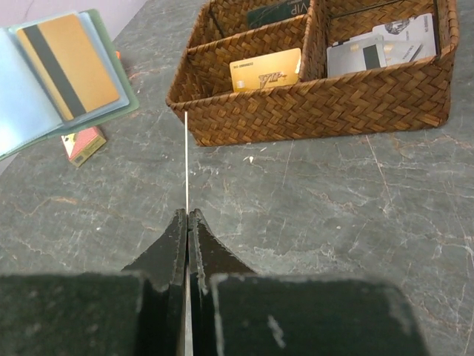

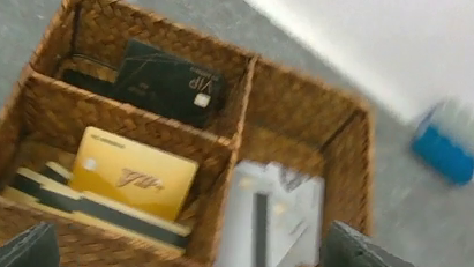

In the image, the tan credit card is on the left.
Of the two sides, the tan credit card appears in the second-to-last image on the left.
